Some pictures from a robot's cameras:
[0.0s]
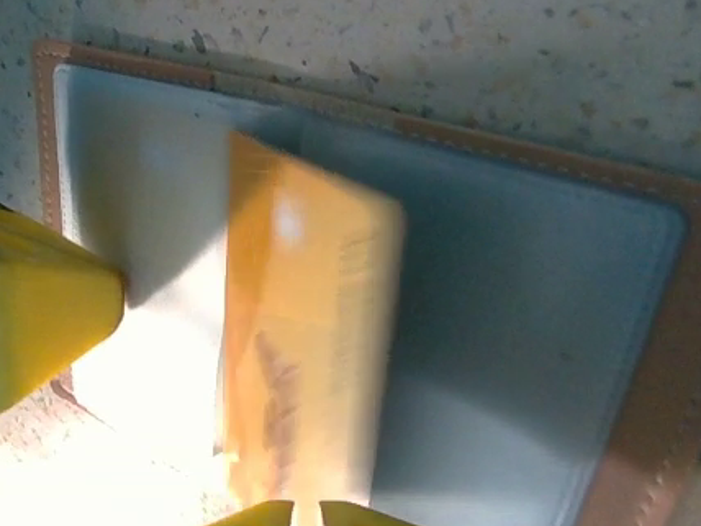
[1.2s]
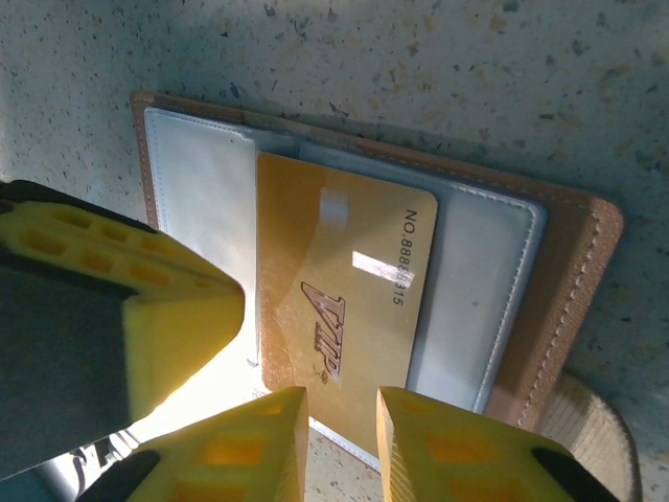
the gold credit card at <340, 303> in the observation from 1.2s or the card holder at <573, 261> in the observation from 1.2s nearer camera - the card holder
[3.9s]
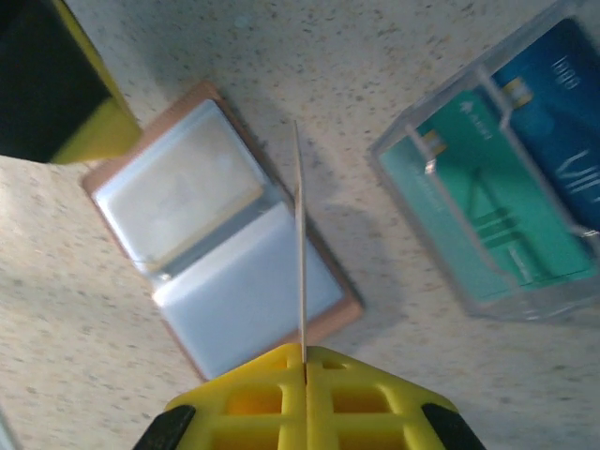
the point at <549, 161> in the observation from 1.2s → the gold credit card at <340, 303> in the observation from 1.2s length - 6.2 cm
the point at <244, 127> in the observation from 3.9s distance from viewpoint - 21.2 cm
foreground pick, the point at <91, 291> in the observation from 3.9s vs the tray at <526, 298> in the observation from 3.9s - the tray at <526, 298> in the observation from 3.9s
